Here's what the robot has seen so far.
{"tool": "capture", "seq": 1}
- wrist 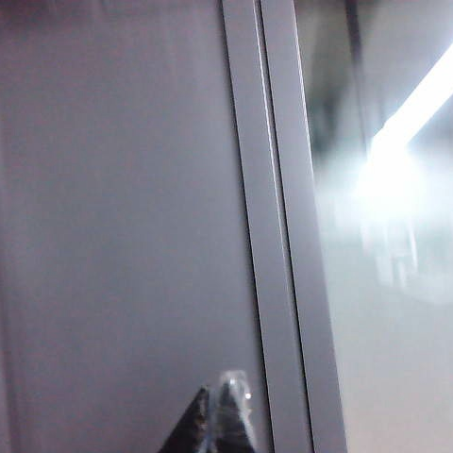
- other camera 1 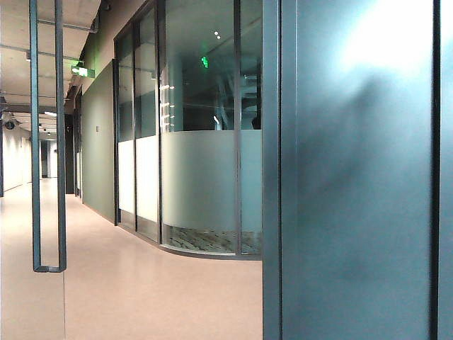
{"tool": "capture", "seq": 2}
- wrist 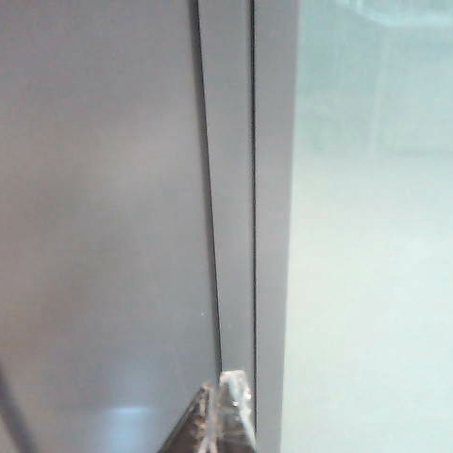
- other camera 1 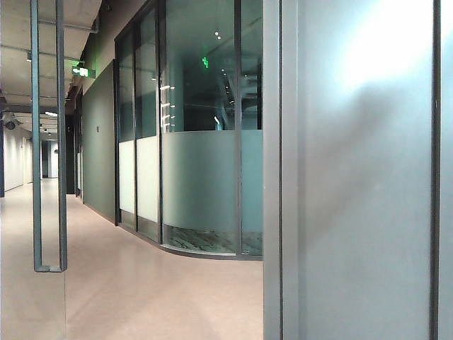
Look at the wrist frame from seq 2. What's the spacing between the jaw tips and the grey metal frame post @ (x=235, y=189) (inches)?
7.6 in
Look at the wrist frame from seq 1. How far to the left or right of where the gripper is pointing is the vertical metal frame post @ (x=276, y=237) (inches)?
0.7 in to the right
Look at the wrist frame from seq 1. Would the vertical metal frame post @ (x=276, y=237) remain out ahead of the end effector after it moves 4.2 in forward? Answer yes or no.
yes
